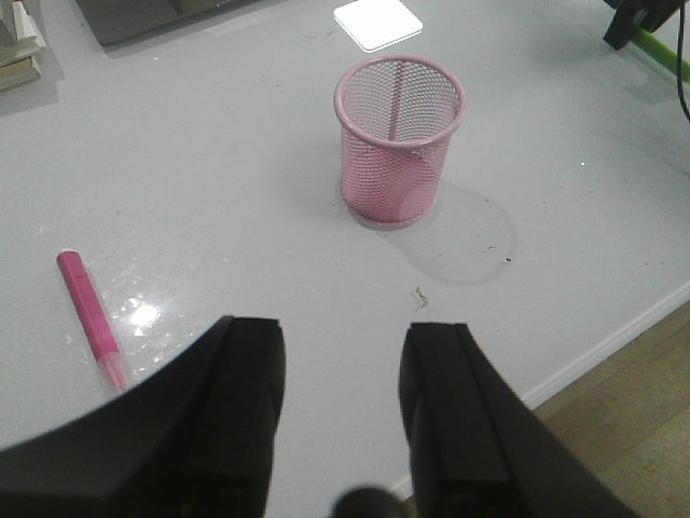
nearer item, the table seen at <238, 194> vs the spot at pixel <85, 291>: The spot at pixel <85, 291>.
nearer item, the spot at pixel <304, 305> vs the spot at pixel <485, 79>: The spot at pixel <304, 305>.
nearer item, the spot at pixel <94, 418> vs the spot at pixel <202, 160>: The spot at pixel <94, 418>.
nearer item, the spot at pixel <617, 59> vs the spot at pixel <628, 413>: The spot at pixel <617, 59>.
